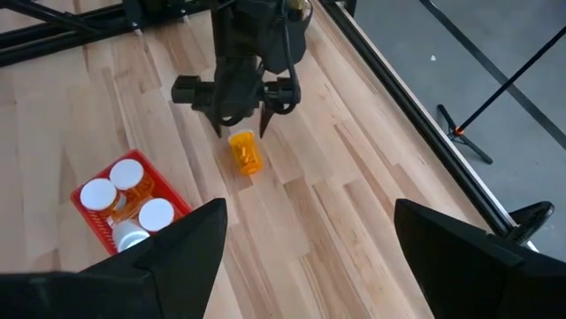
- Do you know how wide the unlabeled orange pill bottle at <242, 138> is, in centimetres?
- Approx. 4.1 centimetres.
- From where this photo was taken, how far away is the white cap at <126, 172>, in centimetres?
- Approx. 37.5 centimetres.
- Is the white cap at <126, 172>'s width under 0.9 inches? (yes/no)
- No.
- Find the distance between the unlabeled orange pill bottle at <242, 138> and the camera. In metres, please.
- Approx. 0.475 metres.
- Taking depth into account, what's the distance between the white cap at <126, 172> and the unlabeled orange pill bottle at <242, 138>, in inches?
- Approx. 7.0 inches.
